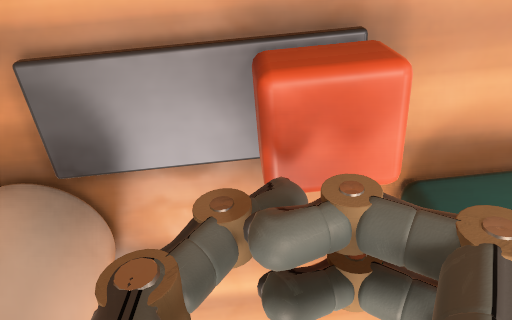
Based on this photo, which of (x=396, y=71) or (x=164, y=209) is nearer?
(x=396, y=71)

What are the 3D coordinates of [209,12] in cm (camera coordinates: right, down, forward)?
(-1.7, -5.3, 13.9)

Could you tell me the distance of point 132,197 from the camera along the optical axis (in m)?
0.18

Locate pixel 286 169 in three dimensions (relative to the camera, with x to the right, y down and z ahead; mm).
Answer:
(10, 3, 126)

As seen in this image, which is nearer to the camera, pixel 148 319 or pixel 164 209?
pixel 148 319

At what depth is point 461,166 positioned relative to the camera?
0.18m

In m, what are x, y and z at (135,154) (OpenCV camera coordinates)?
(-0.049, -0.002, 0.158)

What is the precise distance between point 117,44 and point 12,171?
2.97 inches

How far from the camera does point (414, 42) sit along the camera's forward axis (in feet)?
0.49

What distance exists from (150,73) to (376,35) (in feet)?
0.28

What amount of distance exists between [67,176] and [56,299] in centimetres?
5.2

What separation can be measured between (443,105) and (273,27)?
0.08 meters

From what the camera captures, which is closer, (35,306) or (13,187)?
(35,306)

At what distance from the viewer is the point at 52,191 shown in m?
0.16

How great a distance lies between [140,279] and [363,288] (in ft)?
0.17

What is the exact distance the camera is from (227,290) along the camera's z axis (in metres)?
0.21

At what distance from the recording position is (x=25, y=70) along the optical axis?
13.8 centimetres

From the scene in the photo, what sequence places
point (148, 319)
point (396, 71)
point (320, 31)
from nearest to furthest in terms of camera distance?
point (148, 319) < point (396, 71) < point (320, 31)

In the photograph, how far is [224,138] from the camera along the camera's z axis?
0.514 ft

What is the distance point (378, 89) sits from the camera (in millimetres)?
114

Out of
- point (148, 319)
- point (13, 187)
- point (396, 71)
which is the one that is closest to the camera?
point (148, 319)

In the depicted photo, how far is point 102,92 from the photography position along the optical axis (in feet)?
0.47

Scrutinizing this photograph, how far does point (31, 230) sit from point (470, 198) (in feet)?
0.57
